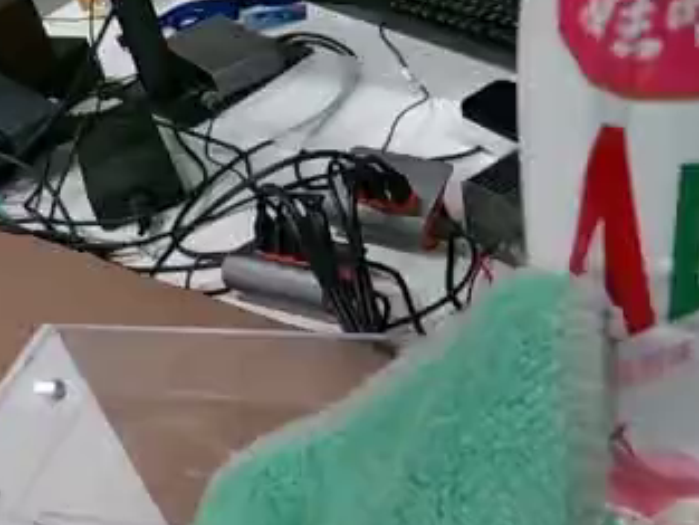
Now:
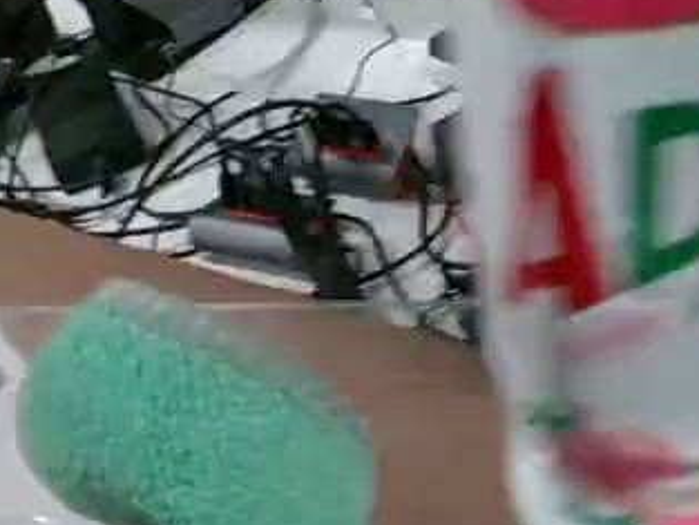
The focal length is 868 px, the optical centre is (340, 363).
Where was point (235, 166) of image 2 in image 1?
[271, 211]
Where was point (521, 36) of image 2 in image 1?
[590, 101]
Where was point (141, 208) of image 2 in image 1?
[178, 247]
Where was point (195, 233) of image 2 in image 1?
[228, 273]
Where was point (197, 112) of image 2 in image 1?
[234, 159]
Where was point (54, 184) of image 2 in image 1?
[93, 219]
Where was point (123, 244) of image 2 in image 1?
[158, 280]
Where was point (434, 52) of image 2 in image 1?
[466, 113]
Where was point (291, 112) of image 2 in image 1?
[327, 163]
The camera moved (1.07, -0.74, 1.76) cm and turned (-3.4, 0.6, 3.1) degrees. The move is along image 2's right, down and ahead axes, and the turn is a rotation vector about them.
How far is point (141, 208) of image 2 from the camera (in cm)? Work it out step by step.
In image 1: (178, 247)
Lens distortion: small
With the camera's turn undone = (178, 247) rotated by (3.4, -0.6, -3.1) degrees = (159, 203)
Shift in x = 159 - 141 = 18 px
Pixels from centre = 159 - 340 = -181 px
Depth = (focal length * move right - pixels from centre * move ahead) / shift = (868 * 1.07 - (-181) * 1.76) / 18 = (928.76 - (-318.56)) / 18 = 1247.32 / 18 = 69.3 cm
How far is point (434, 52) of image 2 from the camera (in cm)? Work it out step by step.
In image 1: (466, 113)
Lens distortion: small
With the camera's turn undone = (466, 113) rotated by (3.4, -0.6, -3.1) degrees = (444, 50)
Shift in x = 444 - 434 = 10 px
Pixels from centre = 444 - 340 = 104 px
Depth = (focal length * move right - pixels from centre * move ahead) / shift = (868 * 1.07 - 104 * 1.76) / 10 = (928.76 - 183.04) / 10 = 745.72 / 10 = 74.6 cm
